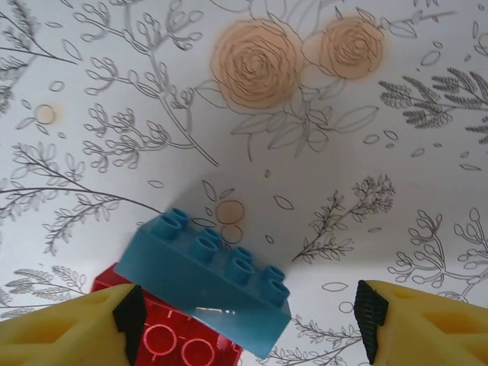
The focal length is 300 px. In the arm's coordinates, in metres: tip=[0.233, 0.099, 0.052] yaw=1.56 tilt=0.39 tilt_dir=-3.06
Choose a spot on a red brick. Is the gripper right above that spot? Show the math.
Red brick: at (176, 335)
Spot straight below the gripper: (251, 277)
Gap right in the image ≈ -0.031 m
Gap up in the image ≈ -0.026 m
Image right, in the arm's axes = (cos(yaw), sin(yaw)) = (cos(1.56), sin(1.56)) = (0.011, 1.000)
Image up, in the arm's axes = (-sin(yaw), cos(yaw)) = (-1.000, 0.011)
Move = gap right × image right + gap up × image up = -0.031 × (0.011, 1.000) + (-0.026) × (-1.000, 0.011) = (0.026, -0.031) m
Target = tip + move = (0.233, 0.099) + (0.026, -0.031) = (0.259, 0.068) m
Length of the move = √(0.026² + (-0.031)²) = 0.040 m
Lined up (within 0.02 m)? 0.040 ≥ 0.02, so no
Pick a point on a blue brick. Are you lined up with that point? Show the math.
Blue brick: at (210, 266)
Spot straight below the gripper: (251, 277)
Gap right in the image ≈ -0.015 m
Gap up in the image ≈ 0.005 m
Image right, in the arm's axes = (cos(yaw), sin(yaw)) = (cos(1.56), sin(1.56)) = (0.011, 1.000)
Image up, in the arm's axes = (-sin(yaw), cos(yaw)) = (-1.000, 0.011)
Move = gap right × image right + gap up × image up = -0.015 × (0.011, 1.000) + 0.005 × (-1.000, 0.011) = (-0.005, -0.015) m
Target = tip + move = (0.233, 0.099) + (-0.005, -0.015) = (0.228, 0.084) m
Length of the move = √((-0.005)² + (-0.015)²) = 0.016 m
Lined up (within 0.02 m)? 0.016 < 0.02, so yes
